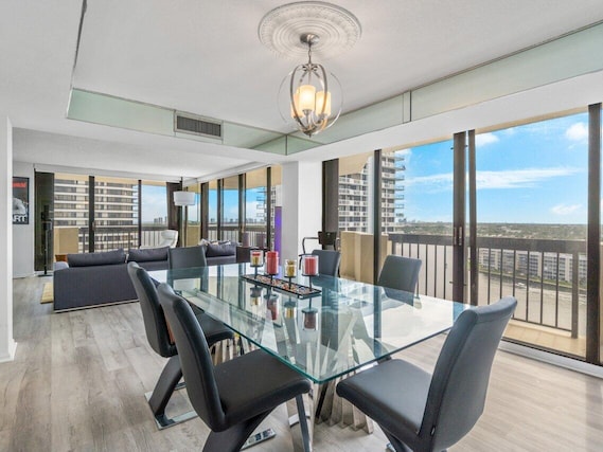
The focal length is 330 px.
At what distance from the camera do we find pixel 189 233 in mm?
9750

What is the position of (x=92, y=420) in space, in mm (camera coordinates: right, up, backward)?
(-1283, -1199, -2027)

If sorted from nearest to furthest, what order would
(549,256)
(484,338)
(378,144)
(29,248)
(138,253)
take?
(484,338) < (549,256) < (378,144) < (138,253) < (29,248)

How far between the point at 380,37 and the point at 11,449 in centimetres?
324

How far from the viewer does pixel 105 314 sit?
417 cm

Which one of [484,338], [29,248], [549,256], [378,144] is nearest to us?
[484,338]

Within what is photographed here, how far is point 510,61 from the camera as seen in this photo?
2384mm

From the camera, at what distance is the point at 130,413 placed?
2107 millimetres

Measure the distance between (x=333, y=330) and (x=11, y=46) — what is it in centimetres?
229

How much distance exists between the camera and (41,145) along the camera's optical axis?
5547 millimetres

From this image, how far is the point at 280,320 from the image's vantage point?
178cm

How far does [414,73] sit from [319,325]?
2.23 m

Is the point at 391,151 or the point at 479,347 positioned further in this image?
the point at 391,151

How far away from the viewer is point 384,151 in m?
4.45

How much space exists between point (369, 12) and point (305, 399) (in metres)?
2.20

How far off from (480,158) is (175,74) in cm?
305

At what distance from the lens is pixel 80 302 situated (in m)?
4.35

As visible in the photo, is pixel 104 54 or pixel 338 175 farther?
pixel 338 175

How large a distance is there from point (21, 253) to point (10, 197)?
4.95 m

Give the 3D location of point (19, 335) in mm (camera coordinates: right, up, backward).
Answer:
(-2967, -1149, -3480)

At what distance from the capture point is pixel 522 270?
326 cm

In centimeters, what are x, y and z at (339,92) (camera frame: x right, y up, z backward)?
(37, 130, -318)

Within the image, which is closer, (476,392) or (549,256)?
(476,392)
